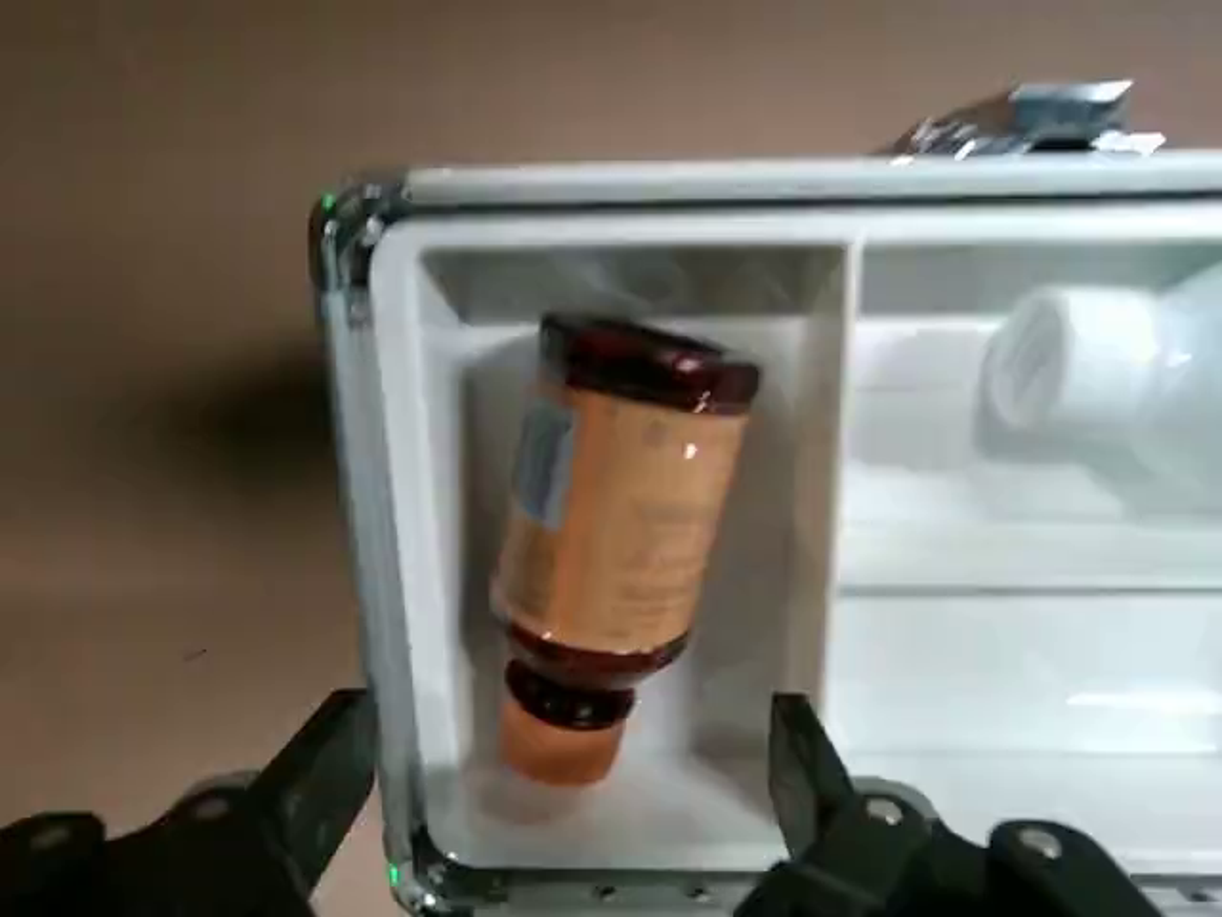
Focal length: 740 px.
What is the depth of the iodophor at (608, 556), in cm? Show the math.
Actual size ≈ 4.0 cm
Endpoints: (505, 537), (704, 574)
Apparent size = sqrt((704 - 505)^2 + (574 - 537)^2) = 202 px
Depth = focal length * actual size / apparent size = 740 * 4.0 / 202 = 14.7 cm
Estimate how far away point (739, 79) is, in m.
0.225
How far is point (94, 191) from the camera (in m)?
0.240
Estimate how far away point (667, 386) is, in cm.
12.7
